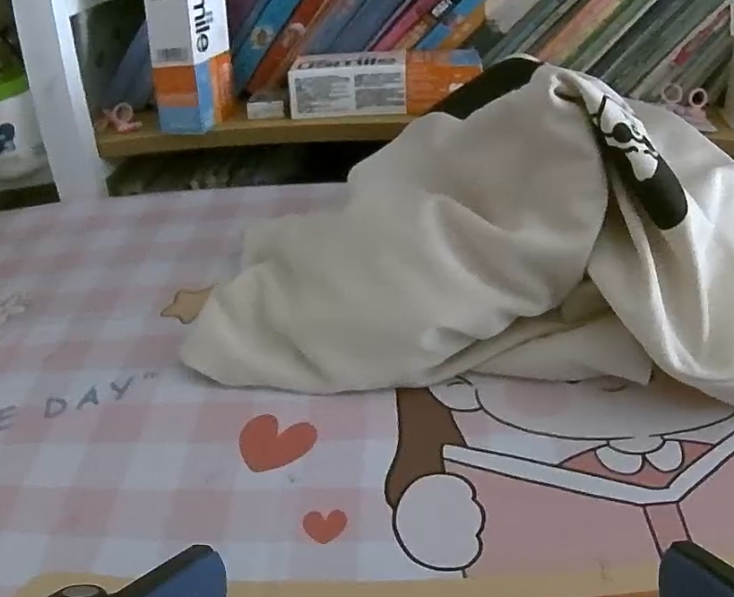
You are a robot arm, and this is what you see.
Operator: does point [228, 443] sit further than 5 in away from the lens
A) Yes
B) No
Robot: A
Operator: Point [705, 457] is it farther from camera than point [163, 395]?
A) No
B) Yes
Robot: A
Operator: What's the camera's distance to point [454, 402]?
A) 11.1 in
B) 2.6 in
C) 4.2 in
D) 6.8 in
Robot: A
